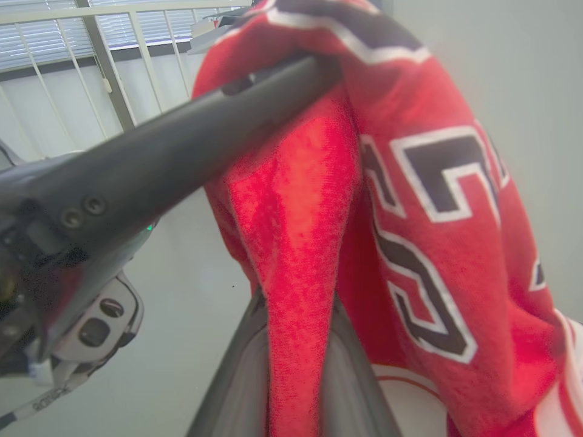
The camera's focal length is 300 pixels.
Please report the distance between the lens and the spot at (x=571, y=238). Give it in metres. 0.537 metres
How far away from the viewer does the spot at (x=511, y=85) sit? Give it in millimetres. 535 millimetres
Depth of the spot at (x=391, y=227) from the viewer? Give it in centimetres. 7.4 centimetres
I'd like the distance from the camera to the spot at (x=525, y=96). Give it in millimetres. 525 millimetres
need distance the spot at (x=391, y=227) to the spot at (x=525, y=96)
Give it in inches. 24.8 inches
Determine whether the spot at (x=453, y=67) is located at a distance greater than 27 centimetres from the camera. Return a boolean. true
